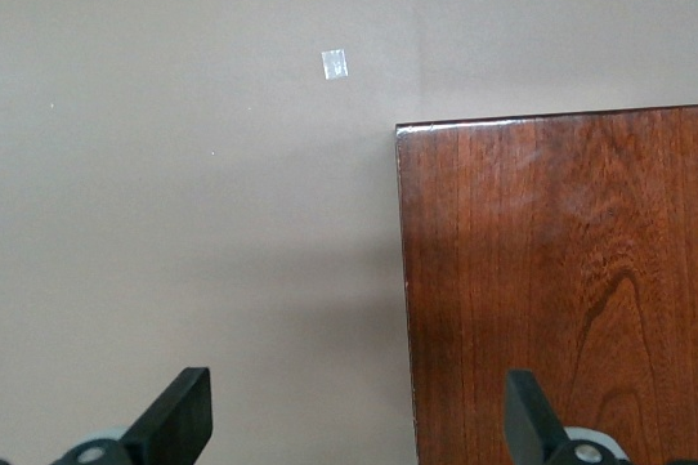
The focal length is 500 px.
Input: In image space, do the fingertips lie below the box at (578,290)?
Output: yes
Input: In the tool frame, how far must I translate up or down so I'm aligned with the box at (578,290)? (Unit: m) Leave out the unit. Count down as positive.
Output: 0.024
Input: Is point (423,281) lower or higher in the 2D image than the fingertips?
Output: higher
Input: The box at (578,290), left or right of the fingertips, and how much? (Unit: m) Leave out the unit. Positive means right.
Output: 0.144
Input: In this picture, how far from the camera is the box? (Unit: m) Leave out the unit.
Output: 0.353
